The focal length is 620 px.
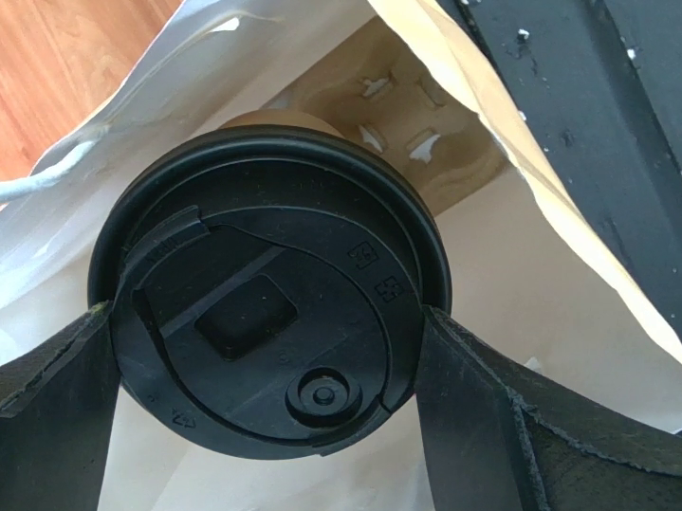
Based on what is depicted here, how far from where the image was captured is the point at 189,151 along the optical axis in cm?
13.3

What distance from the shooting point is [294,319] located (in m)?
0.137

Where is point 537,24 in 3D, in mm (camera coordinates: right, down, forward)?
(106, -126, 346)

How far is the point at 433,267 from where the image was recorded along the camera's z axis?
145 millimetres

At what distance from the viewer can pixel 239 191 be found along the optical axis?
12.9cm

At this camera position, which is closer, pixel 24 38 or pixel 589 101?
pixel 589 101

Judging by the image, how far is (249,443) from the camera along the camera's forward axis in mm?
150

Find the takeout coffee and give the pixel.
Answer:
(269, 307)

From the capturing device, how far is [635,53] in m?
0.342

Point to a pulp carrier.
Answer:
[421, 143]

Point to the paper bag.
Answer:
[528, 271]

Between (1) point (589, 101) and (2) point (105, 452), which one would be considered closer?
(2) point (105, 452)

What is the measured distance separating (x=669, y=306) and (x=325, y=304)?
32.3cm

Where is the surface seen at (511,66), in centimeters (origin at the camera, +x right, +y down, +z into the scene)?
(9.5, -10.6, 35.6)

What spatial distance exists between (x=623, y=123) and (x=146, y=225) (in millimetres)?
306

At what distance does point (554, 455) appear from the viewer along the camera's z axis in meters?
0.080

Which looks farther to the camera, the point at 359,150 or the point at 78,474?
the point at 359,150

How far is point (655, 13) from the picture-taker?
33.4 cm

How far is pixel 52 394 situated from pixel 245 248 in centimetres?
4.9
